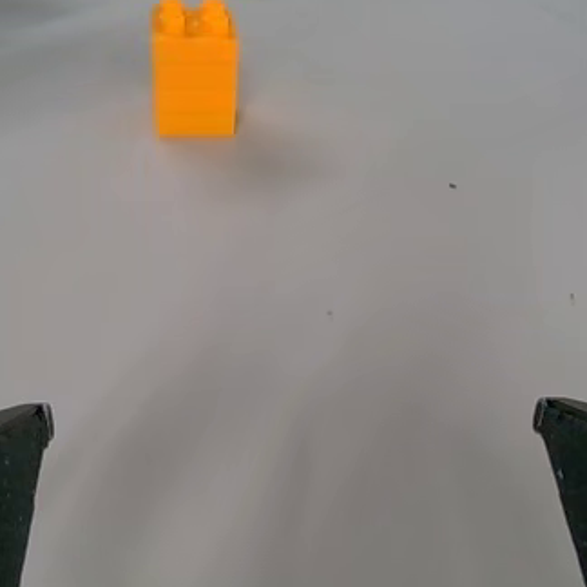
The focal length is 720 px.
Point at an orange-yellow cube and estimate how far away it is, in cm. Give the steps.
Pixel: (192, 40)
Edge pixels: (195, 9), (195, 136)
Size in the image = 136 - 9 = 127 px
Real size: about 4.7 cm
Distance = focal length * real size / size in the image = 720 * 4.7 / 127 = 26.6 cm
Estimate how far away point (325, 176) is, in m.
0.263
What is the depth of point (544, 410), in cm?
10.7
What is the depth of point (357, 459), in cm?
16.8
